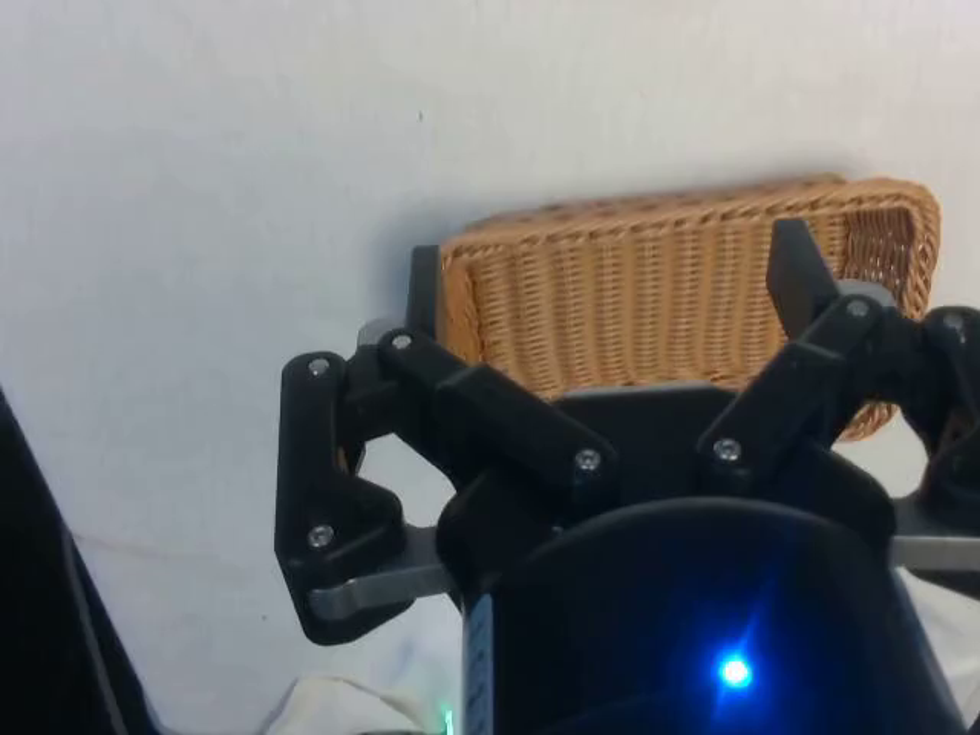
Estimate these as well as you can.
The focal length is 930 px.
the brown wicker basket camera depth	24 inches
